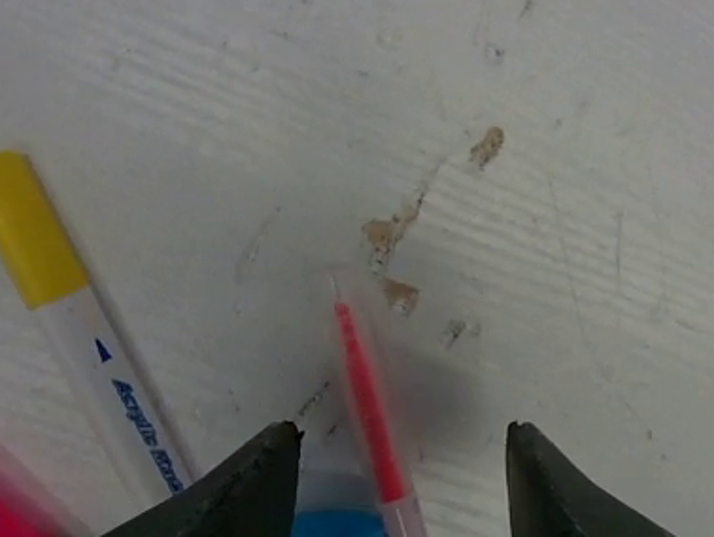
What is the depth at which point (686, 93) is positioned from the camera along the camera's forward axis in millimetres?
159

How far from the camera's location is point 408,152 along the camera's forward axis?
0.160m

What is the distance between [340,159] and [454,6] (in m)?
0.040

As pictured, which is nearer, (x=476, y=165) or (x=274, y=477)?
(x=274, y=477)

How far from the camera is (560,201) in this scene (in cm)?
16.2

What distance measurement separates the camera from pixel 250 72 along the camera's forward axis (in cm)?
15.8

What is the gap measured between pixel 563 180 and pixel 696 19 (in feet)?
0.150

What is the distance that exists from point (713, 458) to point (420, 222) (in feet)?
0.306

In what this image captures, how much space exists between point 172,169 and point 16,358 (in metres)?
0.052

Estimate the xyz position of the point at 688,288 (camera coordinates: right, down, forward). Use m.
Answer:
(0.078, 0.004, 0.164)

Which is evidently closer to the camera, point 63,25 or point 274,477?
point 274,477

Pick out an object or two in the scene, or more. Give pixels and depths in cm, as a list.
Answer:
- yellow cap (19, 227): 15.5 cm
- thin pink pen (384, 475): 16.7 cm

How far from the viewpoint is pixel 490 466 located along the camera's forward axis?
0.555 feet

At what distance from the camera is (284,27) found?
157mm

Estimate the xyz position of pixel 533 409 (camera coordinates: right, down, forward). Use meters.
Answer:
(0.041, 0.033, 0.167)

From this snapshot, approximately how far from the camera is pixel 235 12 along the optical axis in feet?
0.513

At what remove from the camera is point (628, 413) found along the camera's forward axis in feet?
0.550

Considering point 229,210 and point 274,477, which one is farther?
point 229,210
